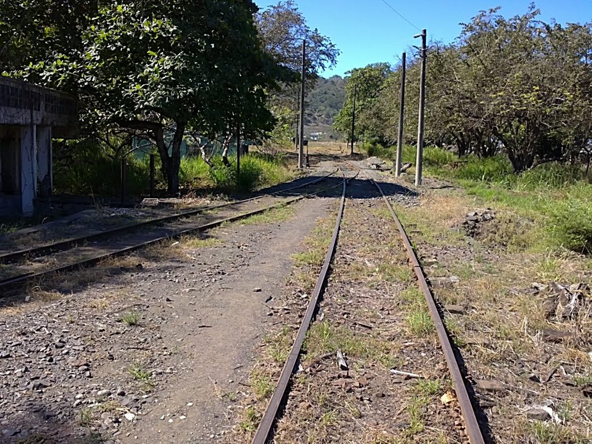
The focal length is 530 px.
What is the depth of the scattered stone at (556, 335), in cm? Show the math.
Edges: (541, 332), (571, 336)
Real size ≈ 31.6 cm
Size in the image = √((571 - 541)² + (336 - 332)²) = 30 px
Distance = focal length · real size / size in the image = 530 · 31.6 / 30 = 558.3 cm
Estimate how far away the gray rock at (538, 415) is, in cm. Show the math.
Edges: (525, 411), (550, 416)
Real size ≈ 19.0 cm
Size in the image = √((550 - 525)² + (416 - 411)²) = 25 px
Distance = focal length · real size / size in the image = 530 · 19.0 / 25 = 402.8 cm
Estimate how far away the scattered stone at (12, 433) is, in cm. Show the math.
Edges: (2, 433), (20, 431)
Real size ≈ 12.9 cm
Size in the image = √((20 - 2)² + (433 - 431)²) = 18 px
Distance = focal length · real size / size in the image = 530 · 12.9 / 18 = 379.8 cm
